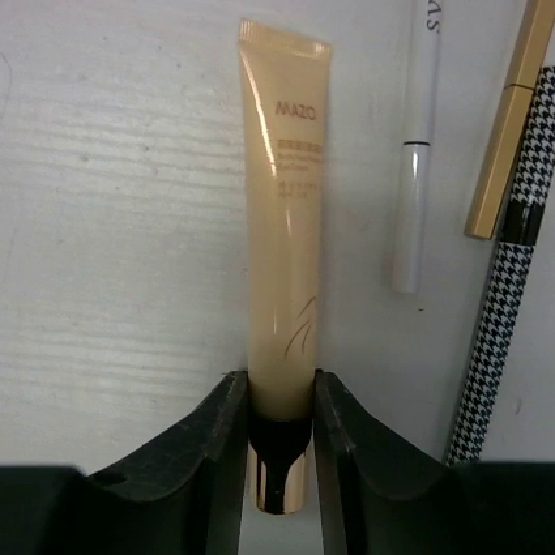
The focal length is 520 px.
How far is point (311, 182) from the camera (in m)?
0.129
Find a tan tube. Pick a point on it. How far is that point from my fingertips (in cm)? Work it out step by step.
Where the fingertips would meet: at (280, 383), depth ≈ 14.9 cm
Tan tube: at (282, 64), depth ≈ 12.6 cm
Forward = object depth − fingertip depth = 12.6 − 14.9 = -2.3 cm
Right of the fingertips ≈ 0.1 cm
Down from the fingertips ≈ -8.1 cm
Distance = √(forward² + right² + down²) = √((-2.3)² + 0.1² + (-8.1)²) = 8.4 cm
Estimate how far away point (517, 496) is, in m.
0.032
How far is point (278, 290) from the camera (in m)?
0.130
